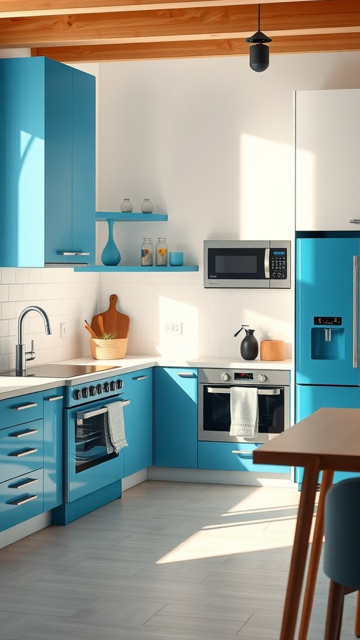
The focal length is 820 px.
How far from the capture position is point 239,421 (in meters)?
6.13

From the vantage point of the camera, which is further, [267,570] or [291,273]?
[291,273]

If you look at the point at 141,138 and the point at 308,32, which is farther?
the point at 141,138

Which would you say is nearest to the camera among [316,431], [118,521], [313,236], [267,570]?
[316,431]

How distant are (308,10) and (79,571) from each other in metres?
3.53

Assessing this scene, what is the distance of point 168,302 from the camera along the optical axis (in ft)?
22.6

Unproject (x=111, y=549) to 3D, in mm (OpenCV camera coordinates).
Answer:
(-395, 1321, 4737)

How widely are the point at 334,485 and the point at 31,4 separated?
3.36m

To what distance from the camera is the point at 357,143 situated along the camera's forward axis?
5.80 metres

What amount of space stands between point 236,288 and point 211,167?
1.01m

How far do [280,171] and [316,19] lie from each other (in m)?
1.70

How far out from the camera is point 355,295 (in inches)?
229

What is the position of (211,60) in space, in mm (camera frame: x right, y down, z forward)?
(257, -2116, 6709)

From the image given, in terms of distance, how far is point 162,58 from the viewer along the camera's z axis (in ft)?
19.8

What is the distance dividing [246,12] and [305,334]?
223 centimetres

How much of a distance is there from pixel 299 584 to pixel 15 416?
228cm

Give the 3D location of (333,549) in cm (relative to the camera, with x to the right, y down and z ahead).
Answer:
(47, 70, 251)

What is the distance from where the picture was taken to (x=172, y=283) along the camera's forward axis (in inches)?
271

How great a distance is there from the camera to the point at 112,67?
22.8 ft

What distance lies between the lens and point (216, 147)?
6.72 metres

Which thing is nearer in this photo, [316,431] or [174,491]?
[316,431]

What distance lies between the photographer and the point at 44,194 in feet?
16.9

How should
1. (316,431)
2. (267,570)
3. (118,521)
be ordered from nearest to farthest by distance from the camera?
(316,431) < (267,570) < (118,521)
